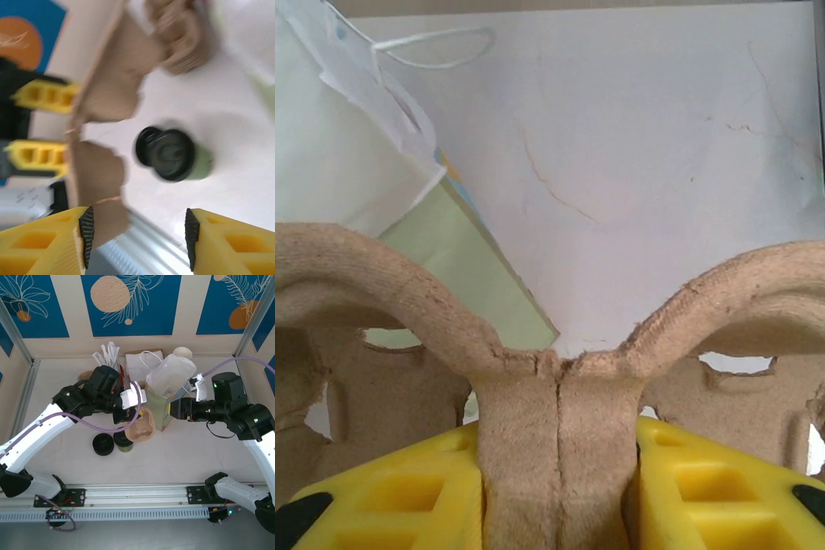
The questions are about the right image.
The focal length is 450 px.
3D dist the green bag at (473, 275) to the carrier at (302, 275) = 18.9cm
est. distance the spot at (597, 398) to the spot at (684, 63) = 55.0cm
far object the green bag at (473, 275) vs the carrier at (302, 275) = the green bag
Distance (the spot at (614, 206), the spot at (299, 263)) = 41.4cm
